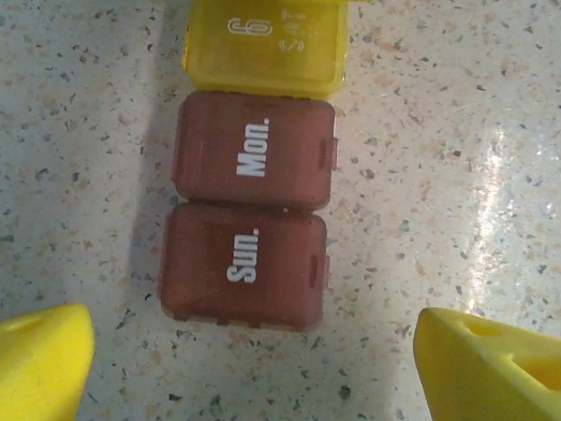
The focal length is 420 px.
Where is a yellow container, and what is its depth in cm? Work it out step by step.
Position in the image: (266, 38)
Endpoints: (187, 28), (348, 45)
Span in pixels = sqrt((348 - 187)^2 + (45 - 28)^2) = 162 px
True span ≈ 4.2 cm
Distance from the camera = focal length * true span / span in pixels = 420 * 4.2 / 162 = 10.9 cm
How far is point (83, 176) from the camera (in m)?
0.127
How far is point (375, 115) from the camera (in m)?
0.127
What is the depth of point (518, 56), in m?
0.128
